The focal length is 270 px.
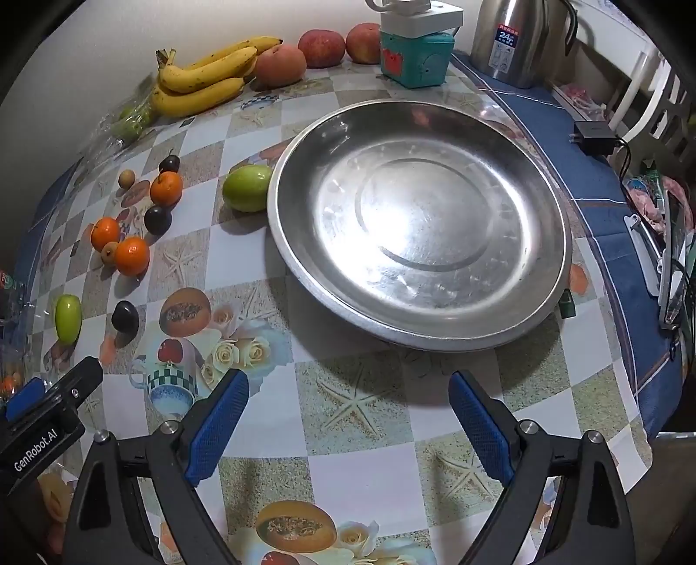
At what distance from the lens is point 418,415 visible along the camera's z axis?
15.1cm

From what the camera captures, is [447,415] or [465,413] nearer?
[465,413]

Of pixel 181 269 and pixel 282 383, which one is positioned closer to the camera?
pixel 282 383

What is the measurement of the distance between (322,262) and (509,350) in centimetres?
14.4

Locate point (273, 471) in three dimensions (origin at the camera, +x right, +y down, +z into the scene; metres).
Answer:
(-0.047, 0.111, 0.141)

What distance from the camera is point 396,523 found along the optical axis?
0.12m

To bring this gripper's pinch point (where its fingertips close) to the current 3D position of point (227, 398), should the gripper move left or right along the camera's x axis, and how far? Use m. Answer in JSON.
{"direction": "left", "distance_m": 0.046}

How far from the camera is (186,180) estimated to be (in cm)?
22.9

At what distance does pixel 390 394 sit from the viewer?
0.514 feet

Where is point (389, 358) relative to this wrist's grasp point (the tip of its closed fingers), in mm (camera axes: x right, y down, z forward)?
(26, 1, 35)

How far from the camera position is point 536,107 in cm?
26.2

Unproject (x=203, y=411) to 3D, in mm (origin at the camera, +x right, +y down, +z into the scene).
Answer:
(-49, 38, 76)

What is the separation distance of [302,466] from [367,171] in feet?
0.76

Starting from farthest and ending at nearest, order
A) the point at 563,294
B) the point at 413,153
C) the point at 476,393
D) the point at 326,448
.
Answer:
1. the point at 413,153
2. the point at 563,294
3. the point at 326,448
4. the point at 476,393

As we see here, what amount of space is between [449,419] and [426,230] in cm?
13.6

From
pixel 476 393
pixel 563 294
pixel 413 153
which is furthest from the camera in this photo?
pixel 413 153

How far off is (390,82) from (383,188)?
21.3cm

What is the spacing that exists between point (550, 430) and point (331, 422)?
0.16m

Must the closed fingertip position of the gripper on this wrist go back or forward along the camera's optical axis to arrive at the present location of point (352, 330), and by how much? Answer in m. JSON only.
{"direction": "forward", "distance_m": 0.042}

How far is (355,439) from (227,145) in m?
0.30

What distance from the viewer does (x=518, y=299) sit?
164mm

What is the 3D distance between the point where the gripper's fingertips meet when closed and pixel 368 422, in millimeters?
47

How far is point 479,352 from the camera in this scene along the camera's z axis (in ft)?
0.53

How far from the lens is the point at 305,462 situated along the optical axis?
144 mm

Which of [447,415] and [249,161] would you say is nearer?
[447,415]

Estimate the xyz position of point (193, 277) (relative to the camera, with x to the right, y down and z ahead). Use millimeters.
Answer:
(-124, -18, 191)

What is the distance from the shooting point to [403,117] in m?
0.21
